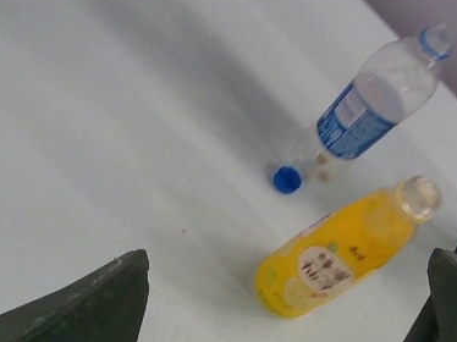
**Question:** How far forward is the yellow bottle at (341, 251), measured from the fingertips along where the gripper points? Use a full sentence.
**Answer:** The forward distance from the fingertips along the gripper's axis to the yellow bottle at (341, 251) is 4.7 inches.

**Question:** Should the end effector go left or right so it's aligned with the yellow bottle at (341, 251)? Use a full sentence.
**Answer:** From the hand's current position, the yellow bottle at (341, 251) is to the right.

